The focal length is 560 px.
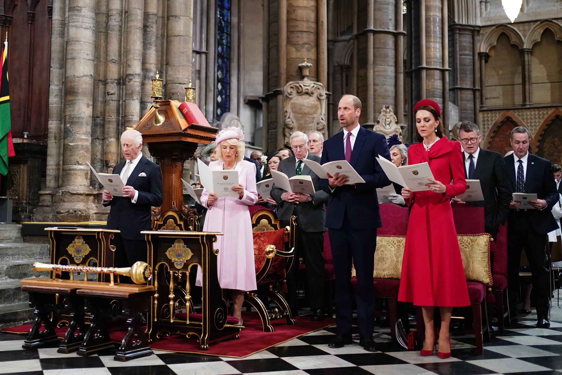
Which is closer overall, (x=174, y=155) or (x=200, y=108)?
(x=174, y=155)

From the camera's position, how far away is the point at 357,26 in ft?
50.9

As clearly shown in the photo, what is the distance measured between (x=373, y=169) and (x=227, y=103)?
15.8m

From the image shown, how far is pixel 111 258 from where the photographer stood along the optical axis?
4.44 metres

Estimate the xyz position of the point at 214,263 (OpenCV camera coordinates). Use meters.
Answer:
(-0.50, 0.57, 4.16)

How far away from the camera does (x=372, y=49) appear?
1509 centimetres

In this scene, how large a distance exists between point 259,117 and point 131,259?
16047mm

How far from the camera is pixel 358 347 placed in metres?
4.20

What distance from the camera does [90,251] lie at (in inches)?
178

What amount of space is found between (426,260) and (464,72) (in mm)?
20777

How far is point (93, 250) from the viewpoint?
4527 mm

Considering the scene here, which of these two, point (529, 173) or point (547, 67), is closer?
point (529, 173)

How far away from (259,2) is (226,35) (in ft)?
6.03

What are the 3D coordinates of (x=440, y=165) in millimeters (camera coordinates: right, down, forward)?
(1140, -157, 3969)

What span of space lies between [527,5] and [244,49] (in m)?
12.4

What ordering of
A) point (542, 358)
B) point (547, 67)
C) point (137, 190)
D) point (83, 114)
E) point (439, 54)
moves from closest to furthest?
point (542, 358) → point (137, 190) → point (83, 114) → point (439, 54) → point (547, 67)

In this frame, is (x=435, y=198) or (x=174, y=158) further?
(x=174, y=158)

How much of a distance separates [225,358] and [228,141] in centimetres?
180

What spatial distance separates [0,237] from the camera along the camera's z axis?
666 centimetres

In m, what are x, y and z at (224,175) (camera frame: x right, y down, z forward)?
(-0.44, -0.10, 4.37)

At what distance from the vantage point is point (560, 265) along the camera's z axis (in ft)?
25.5

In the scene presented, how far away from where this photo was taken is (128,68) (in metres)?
7.90

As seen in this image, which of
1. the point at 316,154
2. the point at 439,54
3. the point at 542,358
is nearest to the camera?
the point at 542,358
